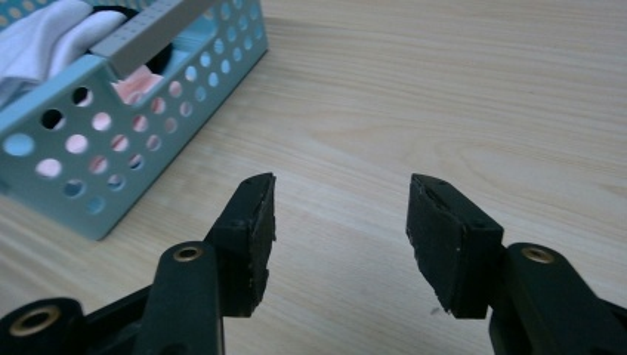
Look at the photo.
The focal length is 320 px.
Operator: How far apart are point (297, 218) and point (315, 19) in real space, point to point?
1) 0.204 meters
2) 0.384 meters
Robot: 1)
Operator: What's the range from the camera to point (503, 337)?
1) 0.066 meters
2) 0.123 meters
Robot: 1)
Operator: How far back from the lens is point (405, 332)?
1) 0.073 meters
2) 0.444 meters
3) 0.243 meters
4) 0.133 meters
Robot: 4)
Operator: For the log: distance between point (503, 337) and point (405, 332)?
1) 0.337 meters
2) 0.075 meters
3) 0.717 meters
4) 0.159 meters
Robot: 2)
